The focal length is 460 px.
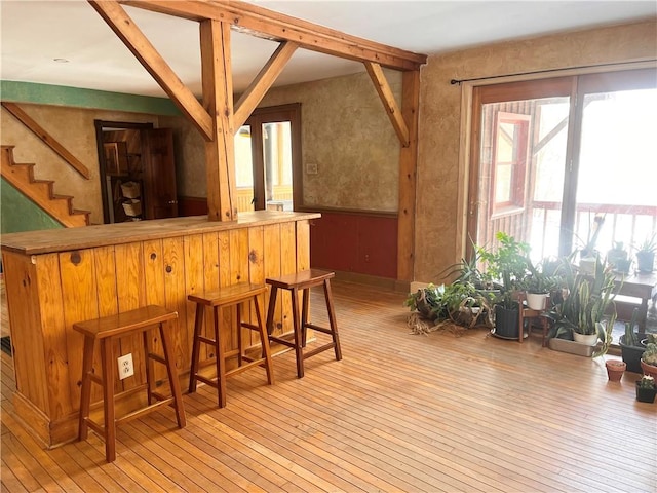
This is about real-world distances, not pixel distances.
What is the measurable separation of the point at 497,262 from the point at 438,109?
1.79 meters

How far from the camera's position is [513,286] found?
3.80m

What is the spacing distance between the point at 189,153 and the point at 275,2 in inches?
201

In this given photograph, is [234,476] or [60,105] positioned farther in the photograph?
[60,105]

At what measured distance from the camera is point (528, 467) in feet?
7.08

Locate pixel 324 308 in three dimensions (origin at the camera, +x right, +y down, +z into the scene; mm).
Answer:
(-37, 637, 4703)

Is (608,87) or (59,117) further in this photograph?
(59,117)

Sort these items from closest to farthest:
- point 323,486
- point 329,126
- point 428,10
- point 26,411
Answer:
point 323,486
point 26,411
point 428,10
point 329,126

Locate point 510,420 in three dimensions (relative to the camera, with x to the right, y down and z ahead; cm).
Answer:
(102, 97, 256)

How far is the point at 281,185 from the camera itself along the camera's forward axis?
814 centimetres

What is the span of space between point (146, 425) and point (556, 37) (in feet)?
14.1

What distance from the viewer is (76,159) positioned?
6.82 metres

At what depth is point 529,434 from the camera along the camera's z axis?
7.95ft

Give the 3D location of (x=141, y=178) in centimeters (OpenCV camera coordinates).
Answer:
(-317, -115, 776)

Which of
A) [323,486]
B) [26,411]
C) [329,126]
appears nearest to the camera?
[323,486]

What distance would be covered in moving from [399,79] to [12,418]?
4483 millimetres

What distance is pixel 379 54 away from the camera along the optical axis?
4.30m

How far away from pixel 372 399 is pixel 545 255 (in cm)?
239

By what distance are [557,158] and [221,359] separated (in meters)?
3.42

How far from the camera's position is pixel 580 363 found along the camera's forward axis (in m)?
3.32

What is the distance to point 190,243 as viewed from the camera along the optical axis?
2.89m

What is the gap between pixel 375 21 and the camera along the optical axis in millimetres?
3506

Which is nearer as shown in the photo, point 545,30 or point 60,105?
point 545,30
